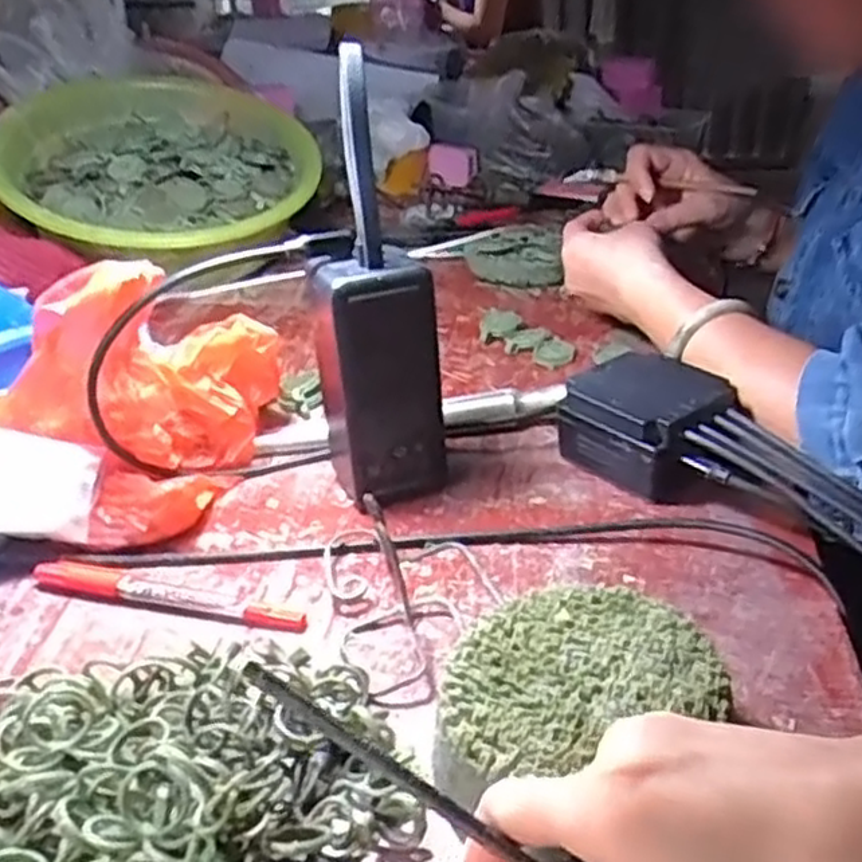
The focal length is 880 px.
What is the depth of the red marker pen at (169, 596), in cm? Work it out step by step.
Edges: (33, 571), (307, 619)
Real size parallel to the image plane: about 13.1 cm
Apparent size = sqrt((307 - 33)^2 + (619 - 571)^2) = 278 px
Depth = focal length * real size / apparent size = 880 * 13.1 / 278 = 41.5 cm
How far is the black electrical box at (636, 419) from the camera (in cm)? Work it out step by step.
Edges: (558, 409), (696, 480)
Real size parallel to the image plane: about 8.9 cm
Apparent size = sqrt((696 - 558)^2 + (480 - 409)^2) = 155 px
Depth = focal length * real size / apparent size = 880 * 8.9 / 155 = 50.5 cm
